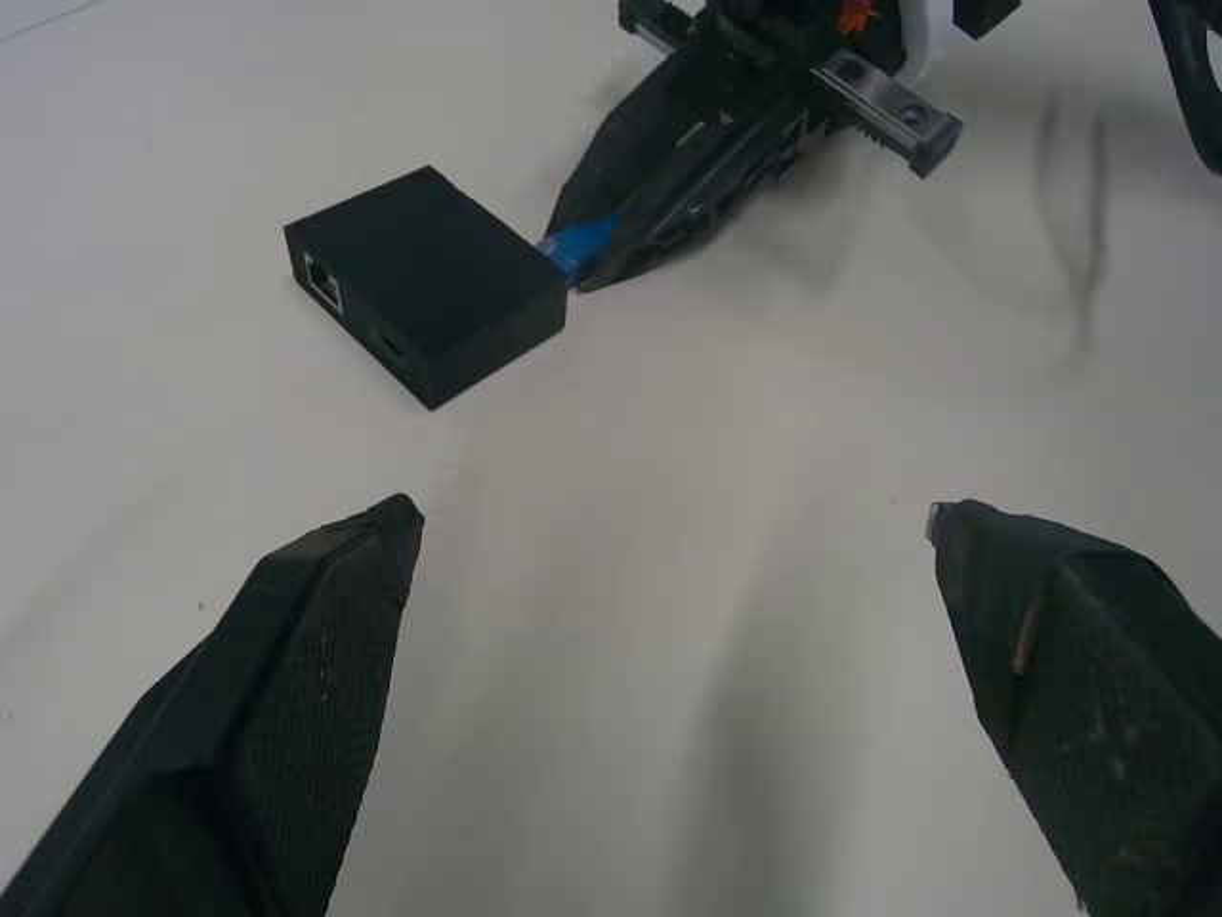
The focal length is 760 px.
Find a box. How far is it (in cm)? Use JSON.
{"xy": [426, 283], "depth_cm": 17.5}
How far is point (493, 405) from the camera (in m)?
0.178
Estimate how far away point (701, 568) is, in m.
0.160
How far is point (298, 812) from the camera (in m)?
0.066
